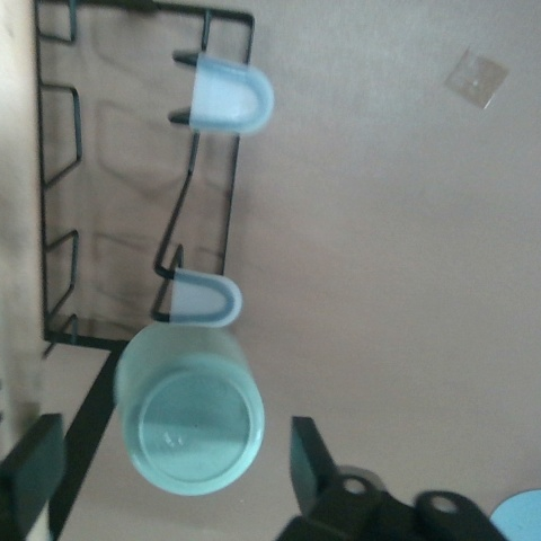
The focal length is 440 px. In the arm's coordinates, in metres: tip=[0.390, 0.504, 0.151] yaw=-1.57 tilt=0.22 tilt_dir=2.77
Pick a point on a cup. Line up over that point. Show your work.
Cup: pixel (191, 411)
Spot straight below the gripper: (186, 407)
Offset right in the image ~ 0.002 m
Offset up in the image ~ -0.002 m
Image right, in the arm's axes = (cos(yaw), sin(yaw)) = (cos(-1.57), sin(-1.57)) = (0.001, -1.000)
Image up, in the arm's axes = (-sin(yaw), cos(yaw)) = (1.000, 0.001)
Move = offset right * image right + offset up * image up = 0.002 * (0.001, -1.000) + (-0.002) * (1.000, 0.001) = (-0.002, -0.002) m
Goal = tip + move = (0.390, 0.504) + (-0.002, -0.002) = (0.388, 0.502) m
Distance to move = sqrt((-0.002)**2 + (-0.002)**2) = 0.003 m
Lined up before moving (within 0.02 m)? 0.003 < 0.02, so yes
